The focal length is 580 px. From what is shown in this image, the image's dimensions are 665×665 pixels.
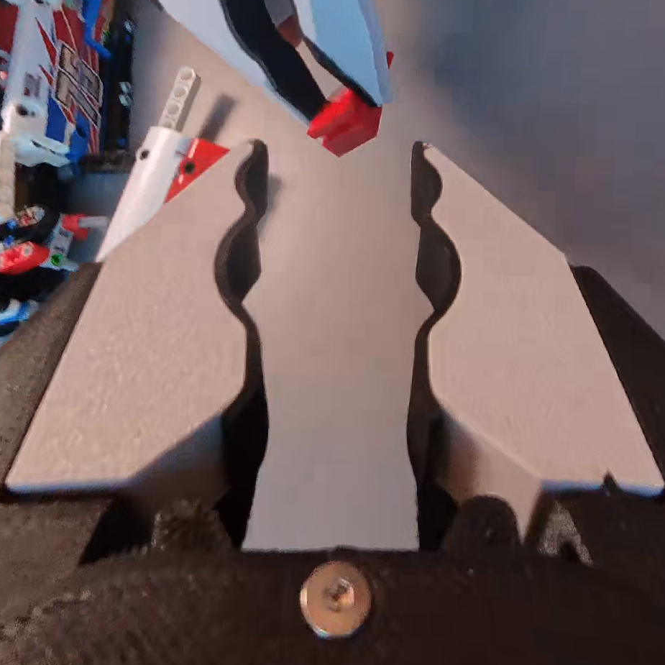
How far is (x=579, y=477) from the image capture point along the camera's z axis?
69 mm

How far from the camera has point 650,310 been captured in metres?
0.158

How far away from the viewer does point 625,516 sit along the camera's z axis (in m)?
0.066

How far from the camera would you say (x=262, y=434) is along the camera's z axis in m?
0.159

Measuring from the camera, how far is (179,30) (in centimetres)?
26.5

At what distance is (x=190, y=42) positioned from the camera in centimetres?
26.0

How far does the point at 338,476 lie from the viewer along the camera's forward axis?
7.52 inches

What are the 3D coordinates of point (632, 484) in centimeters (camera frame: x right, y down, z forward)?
(3.3, 1.6, 6.8)

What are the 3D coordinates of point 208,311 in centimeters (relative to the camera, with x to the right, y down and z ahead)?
(-1.8, -0.4, 8.6)

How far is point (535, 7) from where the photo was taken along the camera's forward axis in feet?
0.607

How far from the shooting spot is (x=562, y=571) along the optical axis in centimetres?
5.8

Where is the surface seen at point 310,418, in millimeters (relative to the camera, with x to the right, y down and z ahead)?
(-7, 25, 198)
